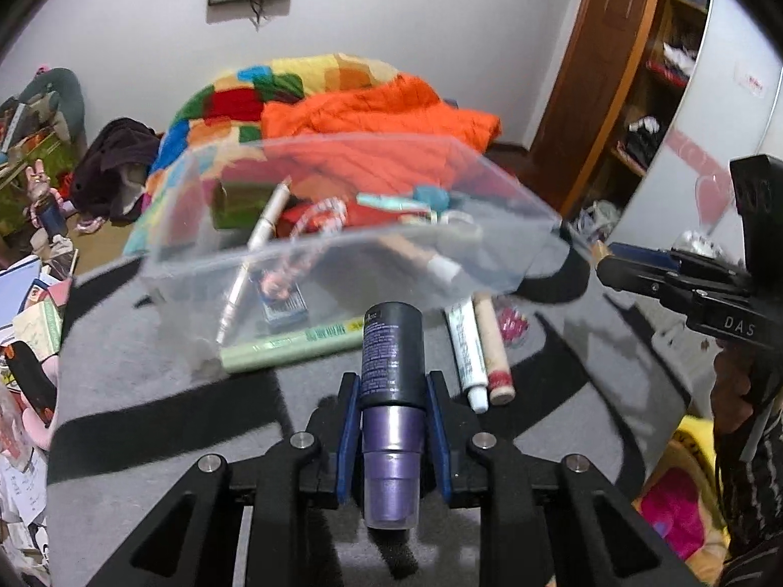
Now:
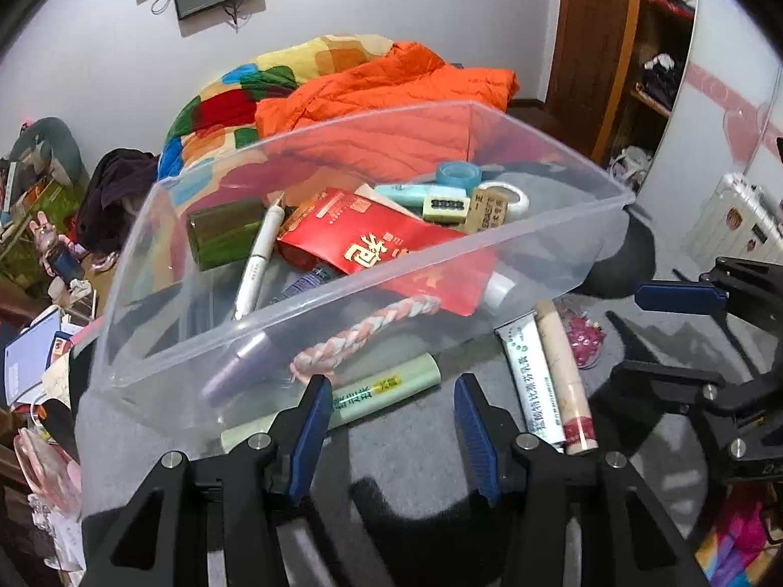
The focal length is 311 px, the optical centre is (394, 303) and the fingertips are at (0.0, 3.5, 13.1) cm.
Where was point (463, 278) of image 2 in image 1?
[421, 254]
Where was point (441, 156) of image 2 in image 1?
[419, 181]
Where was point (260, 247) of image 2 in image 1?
[269, 214]
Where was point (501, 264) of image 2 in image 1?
[449, 251]
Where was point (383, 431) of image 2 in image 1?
[349, 364]
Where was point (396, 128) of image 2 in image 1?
[386, 153]
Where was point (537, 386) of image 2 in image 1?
[469, 344]
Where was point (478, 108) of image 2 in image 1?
[457, 146]
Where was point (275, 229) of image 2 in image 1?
[282, 204]
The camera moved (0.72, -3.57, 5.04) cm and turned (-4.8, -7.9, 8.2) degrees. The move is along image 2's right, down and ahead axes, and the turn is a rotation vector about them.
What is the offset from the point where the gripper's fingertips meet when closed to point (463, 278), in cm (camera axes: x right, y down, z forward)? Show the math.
Match in image 1: (421, 254)
Lens distortion: small
Without the rotation = (421, 254) rotated by (4.8, 7.9, -8.2) degrees = (456, 219)
Parallax in y = 219 - 278 = -59 px
Pixels from centre = 219 - 303 = -84 px
Depth = (focal length * move down - pixels from centre * move ahead) / parallax = (311 * (-3.57) - (-84) * 5.04) / (-59) = (-1110.27 - (-423.36)) / (-59) = -686.91 / (-59) = 11.6 cm
Right of the camera = (x - centre x) * depth / focal length = (463 - 394) * 11.6 / 311 = 2.6 cm
Down from the camera = (y - centre y) * depth / focal length = (278 - 303) * 11.6 / 311 = -0.9 cm
Offset = (right, down, depth) - fingertips = (2.6, -0.9, 11.6) - (0.0, 3.5, 13.1) = (2.6, -4.4, -1.5) cm
Between the fingers? no
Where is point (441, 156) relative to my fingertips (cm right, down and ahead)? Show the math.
Match in image 1: (419, 181)
Lens distortion: too large to triangulate
Depth by eye ≈ 24.2 cm
Right of the camera ≈ 4.0 cm
Down from the camera ≈ -12.6 cm
Offset = (right, down, depth) - fingertips = (4.0, -12.6, 24.2) - (0.0, 3.5, 13.1) = (4.0, -16.1, 11.1) cm
Between the fingers? no
